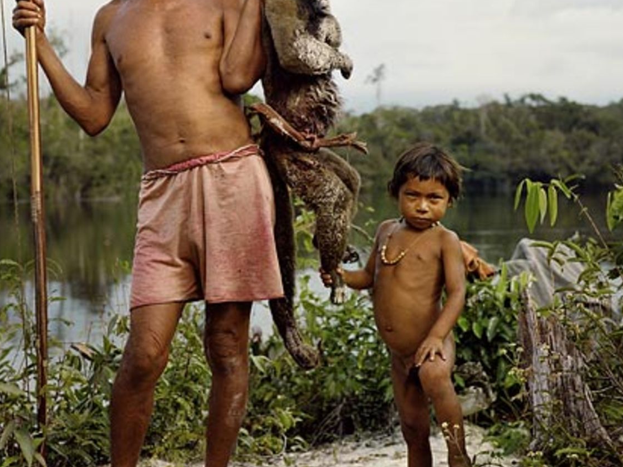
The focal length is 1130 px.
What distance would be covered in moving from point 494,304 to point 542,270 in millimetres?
638

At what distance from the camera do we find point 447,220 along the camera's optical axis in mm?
21394

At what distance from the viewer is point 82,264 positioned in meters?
17.3

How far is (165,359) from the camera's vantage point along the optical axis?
135 inches

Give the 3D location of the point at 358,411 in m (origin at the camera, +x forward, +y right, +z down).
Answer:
(5.36, 0.22, 0.83)

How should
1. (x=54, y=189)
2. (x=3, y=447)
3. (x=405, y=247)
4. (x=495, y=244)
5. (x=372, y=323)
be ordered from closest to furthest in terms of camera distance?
(x=3, y=447), (x=405, y=247), (x=372, y=323), (x=495, y=244), (x=54, y=189)

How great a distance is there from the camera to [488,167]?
31.2 meters

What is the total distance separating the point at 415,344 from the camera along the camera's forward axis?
142 inches

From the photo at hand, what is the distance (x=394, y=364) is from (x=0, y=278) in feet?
4.76

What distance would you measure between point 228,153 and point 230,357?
630 millimetres

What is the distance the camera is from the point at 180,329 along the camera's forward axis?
4861mm

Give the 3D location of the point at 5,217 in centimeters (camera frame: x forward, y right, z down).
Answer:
(2905, -789, -40)

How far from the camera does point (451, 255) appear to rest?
3620 millimetres

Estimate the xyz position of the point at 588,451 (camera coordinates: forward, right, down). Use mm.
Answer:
(3328, 798, 626)

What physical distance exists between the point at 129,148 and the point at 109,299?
2849 centimetres

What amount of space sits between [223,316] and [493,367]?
6.87ft

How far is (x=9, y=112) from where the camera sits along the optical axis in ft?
11.3

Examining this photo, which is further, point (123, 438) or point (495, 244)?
point (495, 244)

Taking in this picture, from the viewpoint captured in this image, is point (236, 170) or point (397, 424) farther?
point (397, 424)

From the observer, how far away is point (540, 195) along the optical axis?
336 centimetres

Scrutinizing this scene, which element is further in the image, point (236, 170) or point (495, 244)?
point (495, 244)

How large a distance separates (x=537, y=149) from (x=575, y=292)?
27.2 metres

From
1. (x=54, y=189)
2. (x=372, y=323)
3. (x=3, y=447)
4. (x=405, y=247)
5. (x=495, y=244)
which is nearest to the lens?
(x=3, y=447)
